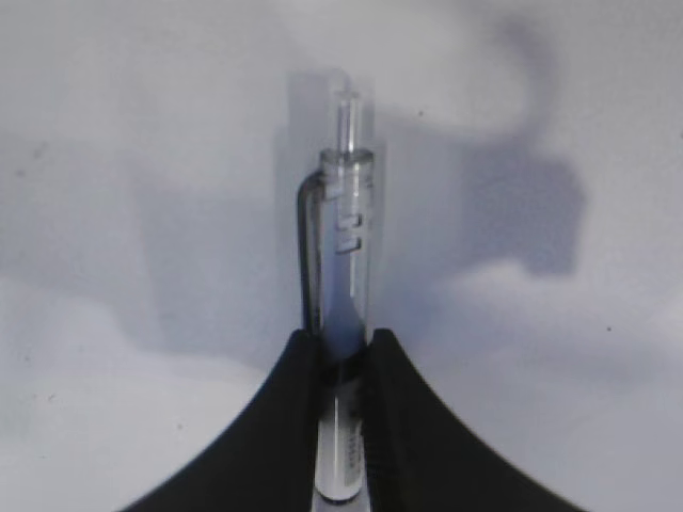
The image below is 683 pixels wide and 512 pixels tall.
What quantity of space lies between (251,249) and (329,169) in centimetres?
2.8

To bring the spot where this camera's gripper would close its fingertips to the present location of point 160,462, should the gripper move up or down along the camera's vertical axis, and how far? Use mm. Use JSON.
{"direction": "down", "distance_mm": 34}

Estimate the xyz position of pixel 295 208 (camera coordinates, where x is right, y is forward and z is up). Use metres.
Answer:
(-0.010, 0.111, 0.006)

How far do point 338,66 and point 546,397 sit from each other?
0.091 m

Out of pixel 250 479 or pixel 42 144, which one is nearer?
pixel 250 479

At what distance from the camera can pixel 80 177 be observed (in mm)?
111

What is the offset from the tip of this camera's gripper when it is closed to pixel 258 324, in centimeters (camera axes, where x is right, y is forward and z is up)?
(-1.9, 0.1, 0.5)

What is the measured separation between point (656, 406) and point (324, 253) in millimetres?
90

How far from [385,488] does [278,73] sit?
77mm

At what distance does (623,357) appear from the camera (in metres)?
0.122

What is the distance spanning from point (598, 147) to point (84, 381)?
128 millimetres

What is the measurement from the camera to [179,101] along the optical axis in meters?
0.105

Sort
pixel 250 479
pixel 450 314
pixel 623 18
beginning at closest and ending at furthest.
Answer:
1. pixel 250 479
2. pixel 623 18
3. pixel 450 314

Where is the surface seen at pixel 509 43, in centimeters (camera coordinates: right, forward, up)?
(3.1, 9.9, 3.6)

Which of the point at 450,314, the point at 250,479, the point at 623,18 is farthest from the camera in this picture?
the point at 450,314

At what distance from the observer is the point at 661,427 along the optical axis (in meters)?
0.129

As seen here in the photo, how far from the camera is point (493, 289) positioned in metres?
0.117

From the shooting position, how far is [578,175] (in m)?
0.108

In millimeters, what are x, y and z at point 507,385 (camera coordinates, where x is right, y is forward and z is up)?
(39, 126, -36)

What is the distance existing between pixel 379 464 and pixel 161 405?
6.4 cm

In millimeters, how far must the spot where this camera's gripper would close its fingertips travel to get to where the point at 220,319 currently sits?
28

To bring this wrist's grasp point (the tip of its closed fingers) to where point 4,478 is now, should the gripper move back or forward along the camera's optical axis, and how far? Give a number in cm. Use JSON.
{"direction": "forward", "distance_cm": 2.0}

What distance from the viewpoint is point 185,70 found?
0.103m

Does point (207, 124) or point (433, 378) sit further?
point (433, 378)

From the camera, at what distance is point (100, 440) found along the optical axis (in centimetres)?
13.5

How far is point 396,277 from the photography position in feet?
0.383

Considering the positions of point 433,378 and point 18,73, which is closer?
point 18,73
